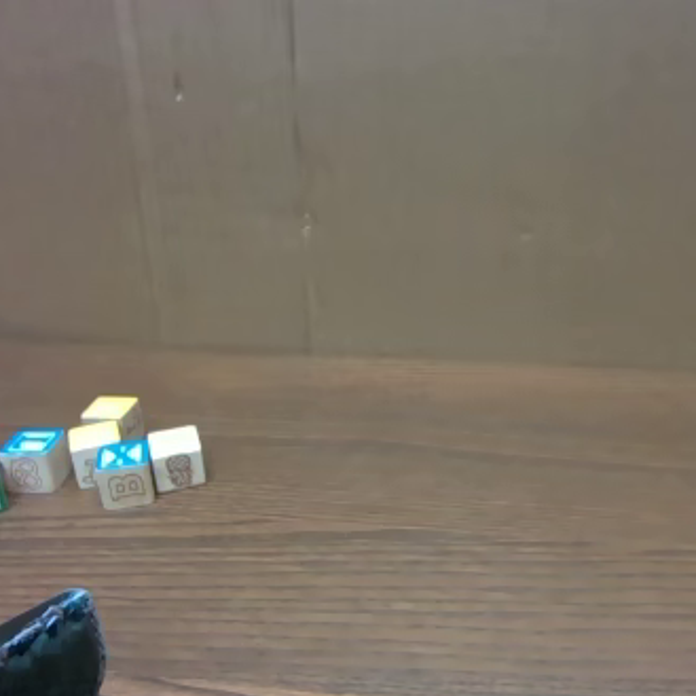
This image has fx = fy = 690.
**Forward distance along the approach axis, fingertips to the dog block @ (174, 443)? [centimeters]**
31.1

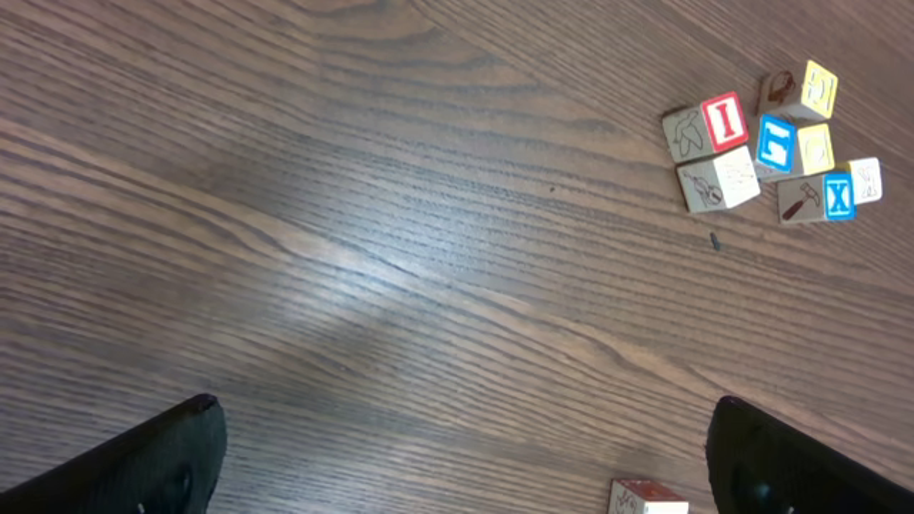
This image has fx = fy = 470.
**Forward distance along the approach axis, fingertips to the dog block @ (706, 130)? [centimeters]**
19.9

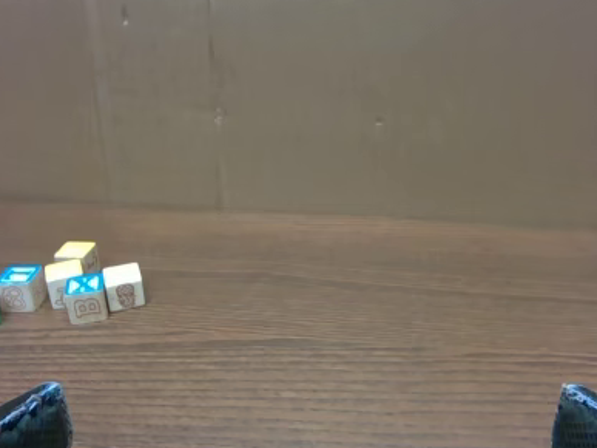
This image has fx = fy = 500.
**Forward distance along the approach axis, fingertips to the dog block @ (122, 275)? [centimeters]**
31.1

